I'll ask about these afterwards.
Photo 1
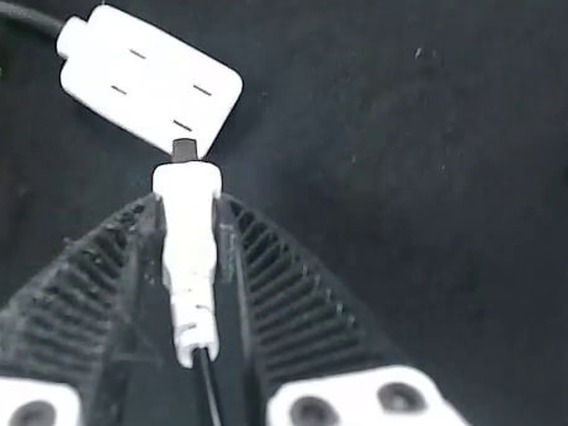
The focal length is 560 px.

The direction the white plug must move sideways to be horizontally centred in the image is right.
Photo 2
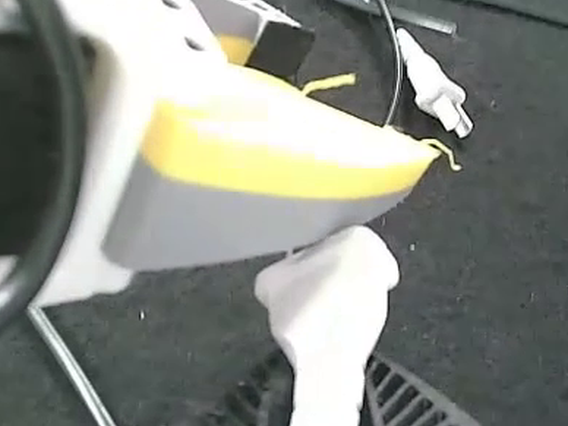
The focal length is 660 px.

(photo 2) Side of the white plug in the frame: right.
